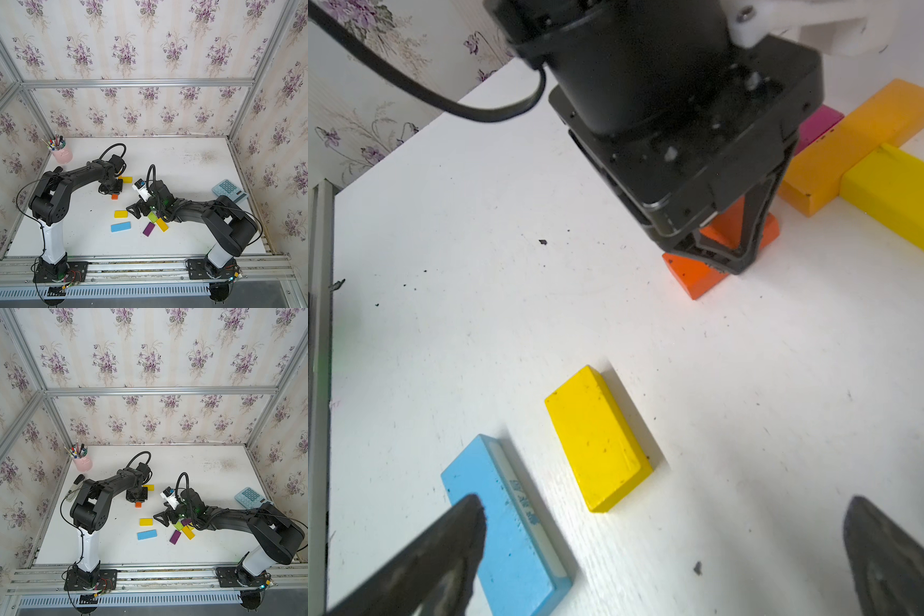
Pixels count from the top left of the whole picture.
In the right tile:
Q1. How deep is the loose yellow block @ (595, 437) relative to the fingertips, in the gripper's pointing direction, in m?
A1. 0.066 meters.

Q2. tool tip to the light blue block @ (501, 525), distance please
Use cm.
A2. 11.1 centimeters.

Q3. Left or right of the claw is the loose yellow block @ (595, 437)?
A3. Left.

